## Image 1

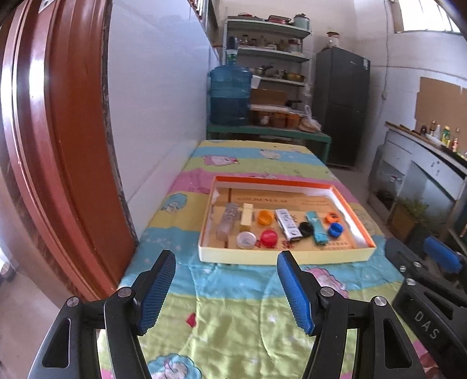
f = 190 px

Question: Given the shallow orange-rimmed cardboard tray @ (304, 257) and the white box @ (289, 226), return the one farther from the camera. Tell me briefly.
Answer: Farther: the white box

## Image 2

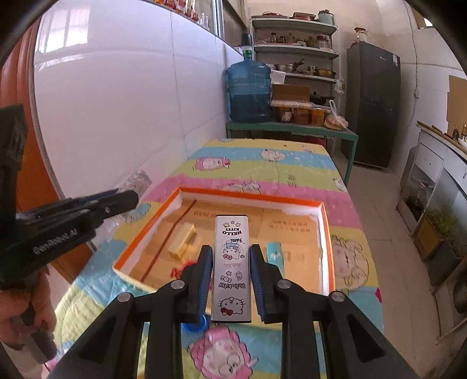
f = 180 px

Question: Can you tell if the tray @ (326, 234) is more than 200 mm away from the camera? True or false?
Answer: True.

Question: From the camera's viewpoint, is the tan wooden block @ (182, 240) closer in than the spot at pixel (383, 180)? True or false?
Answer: True.

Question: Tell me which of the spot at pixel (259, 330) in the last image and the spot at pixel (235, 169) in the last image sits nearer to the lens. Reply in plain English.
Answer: The spot at pixel (259, 330) in the last image, by the look of it.

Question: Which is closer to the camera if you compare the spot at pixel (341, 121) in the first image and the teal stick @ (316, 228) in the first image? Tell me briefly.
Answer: Looks like the teal stick @ (316, 228) in the first image.

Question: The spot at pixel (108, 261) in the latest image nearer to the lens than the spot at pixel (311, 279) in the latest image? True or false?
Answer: False.

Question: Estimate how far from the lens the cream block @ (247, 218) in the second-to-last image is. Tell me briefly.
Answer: 331 mm or so.

